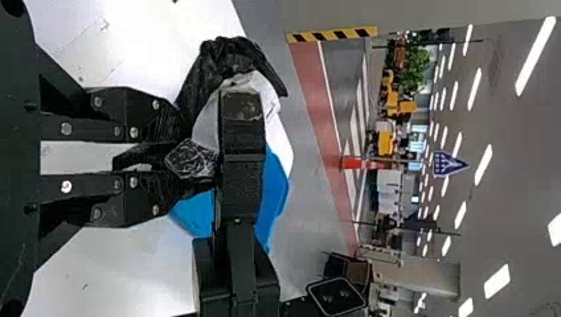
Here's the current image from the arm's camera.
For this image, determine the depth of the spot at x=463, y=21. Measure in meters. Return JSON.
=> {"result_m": 2.06}
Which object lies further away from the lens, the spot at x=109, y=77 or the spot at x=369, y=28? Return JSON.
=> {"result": "spot at x=369, y=28"}
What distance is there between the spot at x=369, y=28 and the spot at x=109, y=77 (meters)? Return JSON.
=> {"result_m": 2.37}
